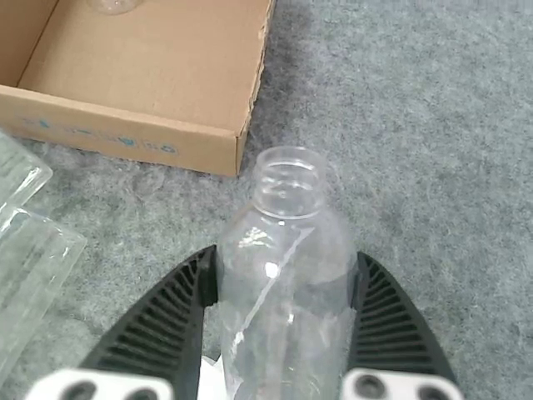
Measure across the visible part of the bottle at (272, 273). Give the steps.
Actual span ≈ 4.6 cm
Edges: (217, 273), (354, 273)
Apparent span = 354 - 217 = 137 px
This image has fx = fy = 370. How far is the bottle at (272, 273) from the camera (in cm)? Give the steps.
Depth = focal length * actual span / apparent span = 370 * 4.6 / 137 = 12.4 cm
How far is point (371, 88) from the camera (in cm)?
26.9
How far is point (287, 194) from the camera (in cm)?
12.7
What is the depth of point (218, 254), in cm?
13.0
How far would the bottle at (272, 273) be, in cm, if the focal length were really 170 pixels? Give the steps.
Depth = focal length * actual span / apparent span = 170 * 4.6 / 137 = 5.7 cm
